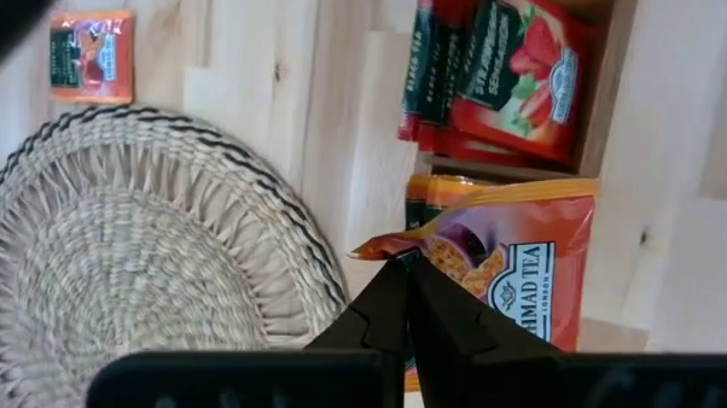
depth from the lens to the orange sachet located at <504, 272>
10.2 cm

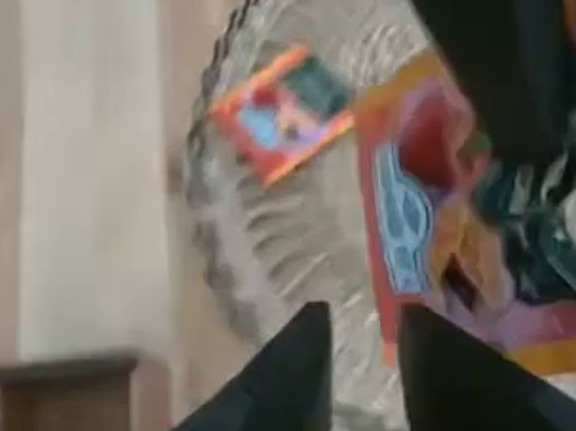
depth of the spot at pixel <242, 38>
40.4 cm

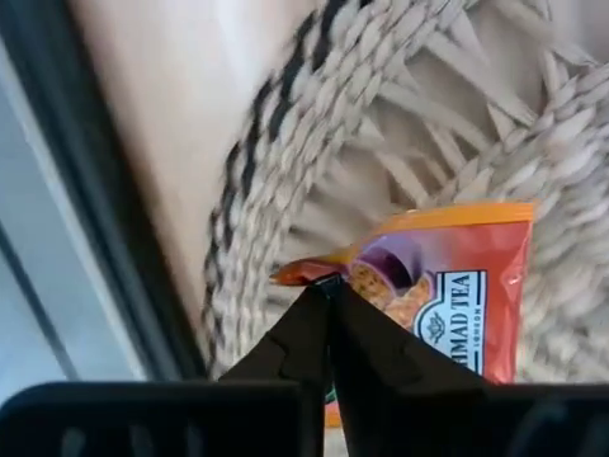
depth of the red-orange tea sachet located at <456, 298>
10.2 cm

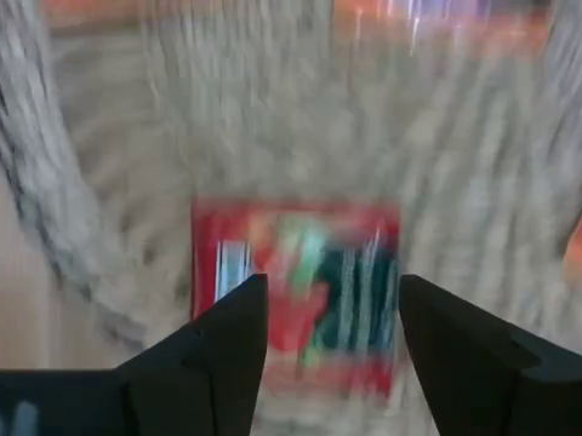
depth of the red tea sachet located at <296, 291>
13.9 cm

